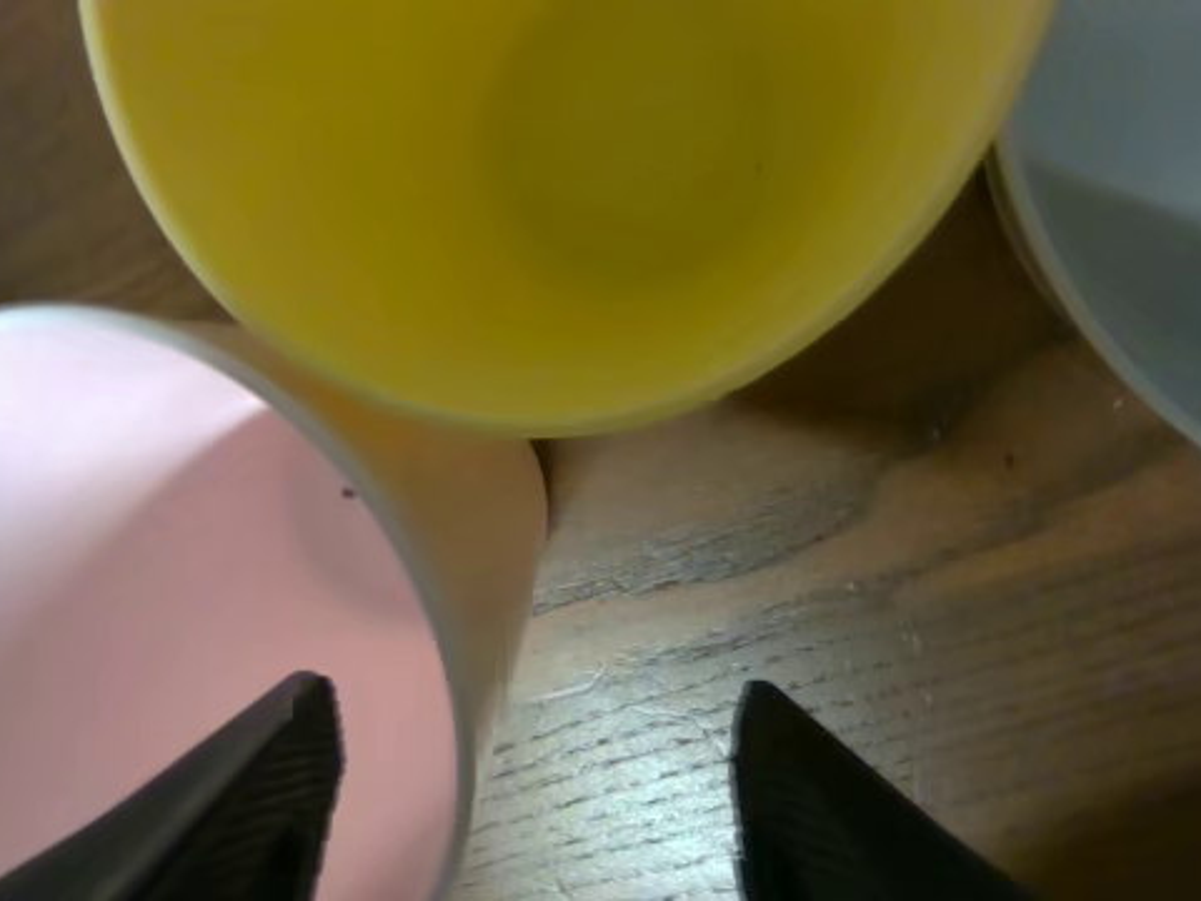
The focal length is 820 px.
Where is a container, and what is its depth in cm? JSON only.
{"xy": [123, 529], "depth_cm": 12.5}
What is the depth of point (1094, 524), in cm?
13.0
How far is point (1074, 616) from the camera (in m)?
0.133
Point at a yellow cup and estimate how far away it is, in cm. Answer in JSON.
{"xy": [536, 208], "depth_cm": 14.1}
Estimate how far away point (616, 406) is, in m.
0.063
